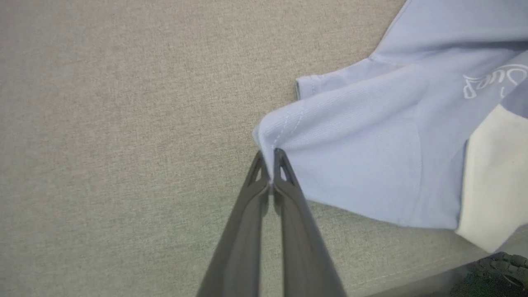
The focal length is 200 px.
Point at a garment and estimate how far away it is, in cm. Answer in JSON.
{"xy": [374, 130], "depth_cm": 15.3}
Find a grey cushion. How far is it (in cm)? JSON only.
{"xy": [143, 81], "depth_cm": 16.9}
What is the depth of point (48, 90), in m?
0.172
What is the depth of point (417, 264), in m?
0.156
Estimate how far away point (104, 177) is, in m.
0.154
